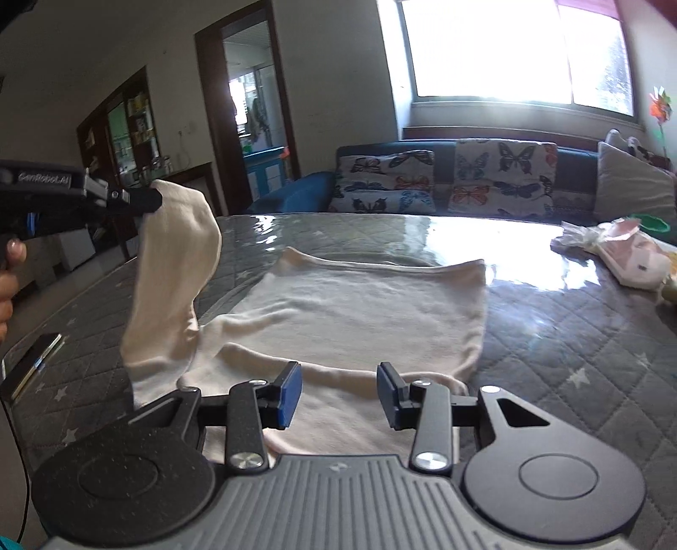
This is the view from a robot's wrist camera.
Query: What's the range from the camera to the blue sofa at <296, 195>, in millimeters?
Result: Approx. 1603 mm
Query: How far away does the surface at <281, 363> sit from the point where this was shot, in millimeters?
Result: Approx. 254 mm
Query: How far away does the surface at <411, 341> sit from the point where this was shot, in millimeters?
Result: Approx. 277 mm
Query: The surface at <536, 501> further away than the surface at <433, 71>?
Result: No
